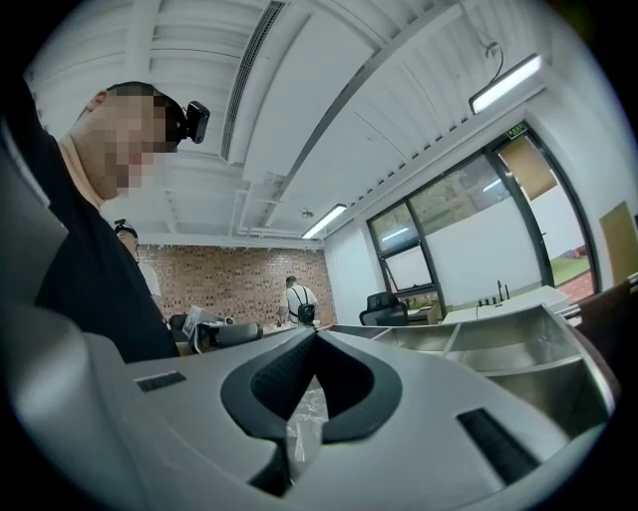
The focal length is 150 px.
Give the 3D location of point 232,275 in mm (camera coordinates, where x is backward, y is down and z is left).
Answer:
(-2581, 414, 1639)

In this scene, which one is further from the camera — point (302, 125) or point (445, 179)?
point (445, 179)

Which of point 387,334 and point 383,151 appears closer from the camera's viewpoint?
point 387,334

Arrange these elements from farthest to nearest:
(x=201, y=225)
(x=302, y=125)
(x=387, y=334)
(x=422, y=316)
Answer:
(x=201, y=225)
(x=422, y=316)
(x=302, y=125)
(x=387, y=334)

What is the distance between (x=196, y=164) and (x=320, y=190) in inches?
62.84

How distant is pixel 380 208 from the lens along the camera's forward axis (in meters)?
2.388

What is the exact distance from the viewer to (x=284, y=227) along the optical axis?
9.299ft

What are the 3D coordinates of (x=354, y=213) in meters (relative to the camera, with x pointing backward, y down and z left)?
(-2.536, -0.711, -0.596)

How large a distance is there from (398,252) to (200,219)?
3247 mm

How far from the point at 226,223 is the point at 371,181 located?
2.448 meters

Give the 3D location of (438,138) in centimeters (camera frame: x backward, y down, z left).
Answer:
(-131.6, -145.4, -148.2)

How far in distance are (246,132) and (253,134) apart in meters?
0.097

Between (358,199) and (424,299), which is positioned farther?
(358,199)

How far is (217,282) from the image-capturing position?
2.425 m

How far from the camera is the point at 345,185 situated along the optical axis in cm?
205.1

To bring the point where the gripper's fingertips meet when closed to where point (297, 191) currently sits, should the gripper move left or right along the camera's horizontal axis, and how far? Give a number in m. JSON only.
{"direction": "left", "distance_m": 0.306}

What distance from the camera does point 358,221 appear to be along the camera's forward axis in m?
2.653

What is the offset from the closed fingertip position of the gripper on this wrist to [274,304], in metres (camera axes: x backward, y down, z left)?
(-2.630, 0.924, 0.864)

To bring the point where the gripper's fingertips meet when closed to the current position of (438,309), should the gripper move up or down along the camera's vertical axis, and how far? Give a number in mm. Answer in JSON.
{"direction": "down", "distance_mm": 725}

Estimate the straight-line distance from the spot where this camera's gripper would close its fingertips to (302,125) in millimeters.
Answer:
1470

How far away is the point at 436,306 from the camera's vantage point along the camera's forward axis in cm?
168.2

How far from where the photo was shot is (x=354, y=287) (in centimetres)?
275.8

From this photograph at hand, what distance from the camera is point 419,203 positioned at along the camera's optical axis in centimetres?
200.4

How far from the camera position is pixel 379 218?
2508 mm

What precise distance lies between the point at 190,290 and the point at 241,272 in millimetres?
1004

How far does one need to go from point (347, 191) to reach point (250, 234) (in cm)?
192.8

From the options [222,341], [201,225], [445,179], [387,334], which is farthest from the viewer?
[201,225]
